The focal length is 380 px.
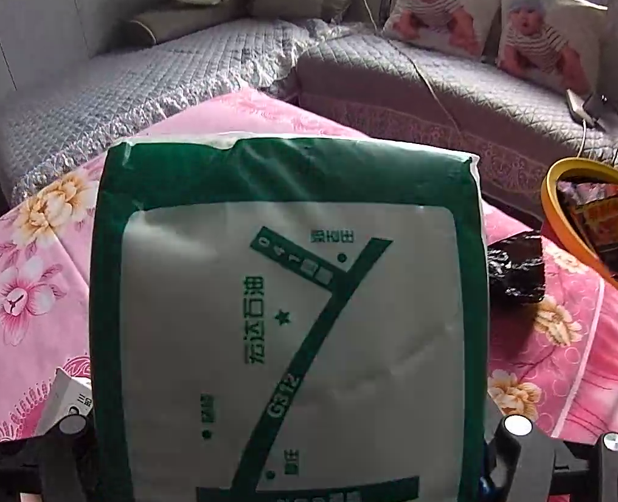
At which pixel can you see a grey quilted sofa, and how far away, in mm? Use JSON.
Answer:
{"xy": [480, 98], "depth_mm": 821}

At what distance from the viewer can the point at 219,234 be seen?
0.215ft

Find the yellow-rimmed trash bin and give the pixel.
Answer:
(614, 232)

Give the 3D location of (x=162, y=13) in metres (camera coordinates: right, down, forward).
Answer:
(-0.653, -1.076, 1.349)

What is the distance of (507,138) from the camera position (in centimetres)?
80.4

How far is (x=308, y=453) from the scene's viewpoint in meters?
0.058

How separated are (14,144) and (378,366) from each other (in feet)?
3.854

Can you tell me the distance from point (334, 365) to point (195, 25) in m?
1.810

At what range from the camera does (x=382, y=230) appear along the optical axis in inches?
2.65

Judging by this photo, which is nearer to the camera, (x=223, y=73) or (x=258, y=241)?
(x=258, y=241)

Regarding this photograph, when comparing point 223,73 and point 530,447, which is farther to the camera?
point 223,73

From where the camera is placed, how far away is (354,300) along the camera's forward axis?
64 mm

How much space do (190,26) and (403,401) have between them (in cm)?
180.0

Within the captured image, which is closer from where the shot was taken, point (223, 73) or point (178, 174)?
point (178, 174)

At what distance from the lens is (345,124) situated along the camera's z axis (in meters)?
1.112

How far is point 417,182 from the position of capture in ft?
0.232

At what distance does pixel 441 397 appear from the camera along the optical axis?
6.2cm

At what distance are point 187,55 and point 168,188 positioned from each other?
1359mm

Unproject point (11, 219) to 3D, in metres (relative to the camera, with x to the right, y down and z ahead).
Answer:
(-0.380, -0.040, 0.366)
